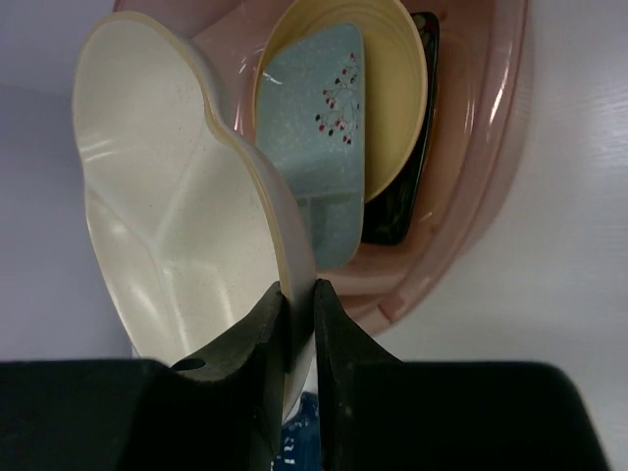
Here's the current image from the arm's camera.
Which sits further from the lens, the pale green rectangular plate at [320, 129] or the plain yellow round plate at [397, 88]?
the pale green rectangular plate
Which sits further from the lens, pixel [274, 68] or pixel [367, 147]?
pixel [274, 68]
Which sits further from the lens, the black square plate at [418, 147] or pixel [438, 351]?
pixel [438, 351]
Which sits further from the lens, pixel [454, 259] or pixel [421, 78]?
pixel [454, 259]
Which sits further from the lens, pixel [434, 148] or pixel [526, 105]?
pixel [434, 148]
